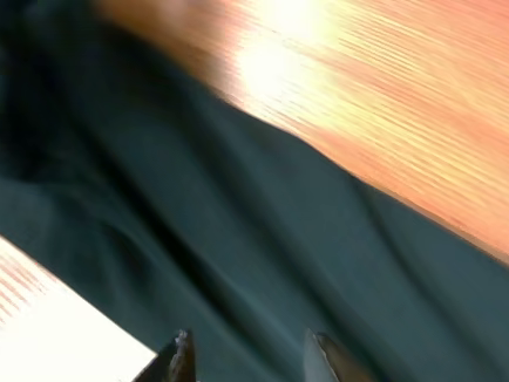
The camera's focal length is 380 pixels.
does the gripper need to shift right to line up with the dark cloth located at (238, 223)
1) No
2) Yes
1) No
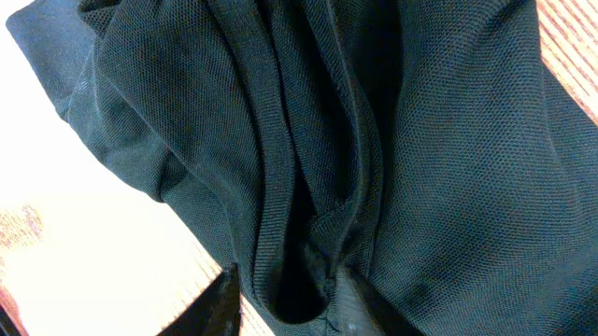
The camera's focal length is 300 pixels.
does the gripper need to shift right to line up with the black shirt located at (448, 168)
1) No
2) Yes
2) Yes
